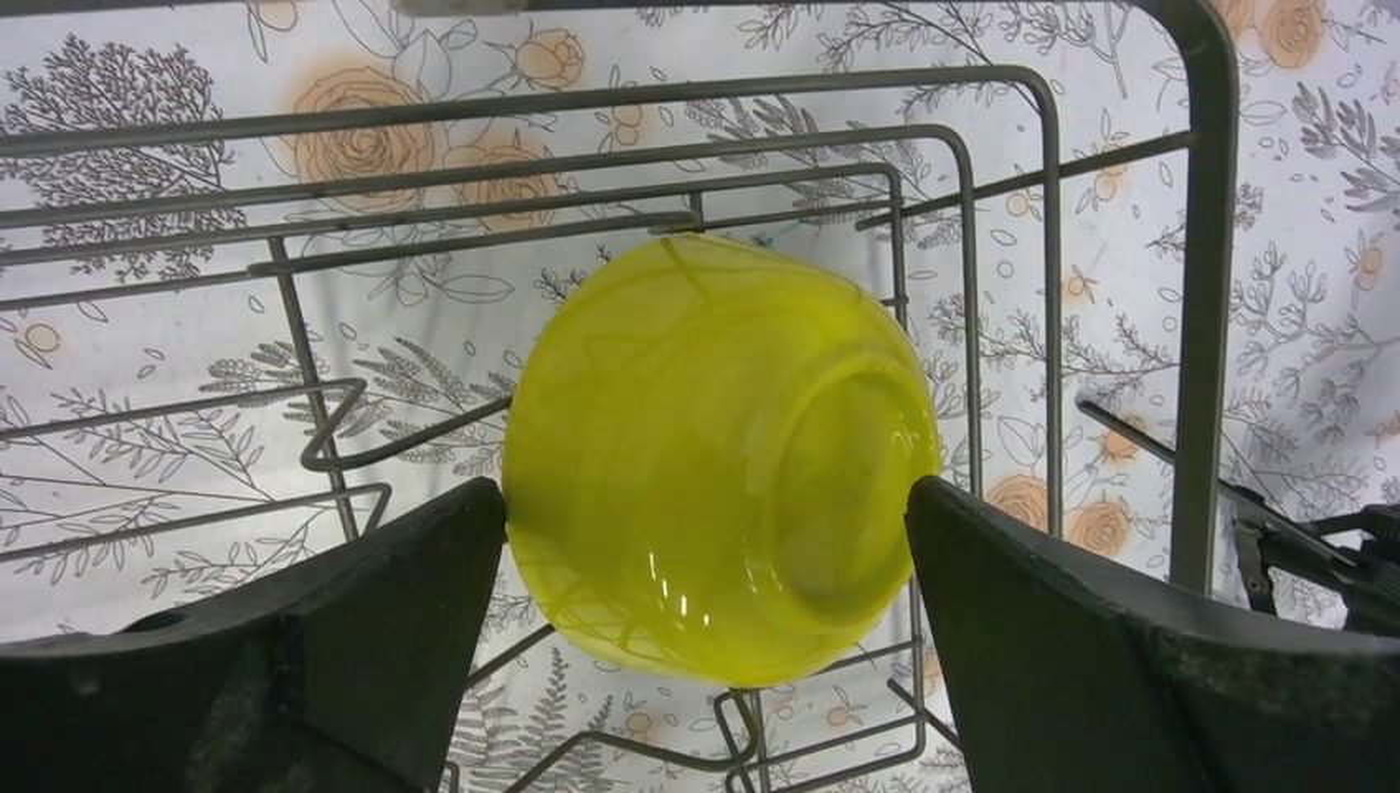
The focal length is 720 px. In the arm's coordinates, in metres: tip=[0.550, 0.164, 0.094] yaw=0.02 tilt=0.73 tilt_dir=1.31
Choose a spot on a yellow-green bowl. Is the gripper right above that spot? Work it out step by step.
Yellow-green bowl: pixel (718, 455)
Where the gripper would land: (702, 492)
Offset right in the picture ≈ 0.000 m
Offset up in the picture ≈ 0.011 m
Picture right, in the arm's axes = (cos(yaw), sin(yaw)) = (cos(0.02), sin(0.02)) = (1.000, 0.020)
Picture up, in the arm's axes = (-sin(yaw), cos(yaw)) = (-0.020, 1.000)
Move = offset right × picture right + offset up × picture up = 0.000 × (1.000, 0.020) + 0.011 × (-0.020, 1.000) = (0.000, 0.011) m
Goal = tip + move = (0.550, 0.164) + (0.000, 0.011) = (0.550, 0.175) m
Distance to move = √(0.000² + 0.011²) = 0.011 m
Lined up (within 0.02 m)? 0.011 < 0.02, so yes
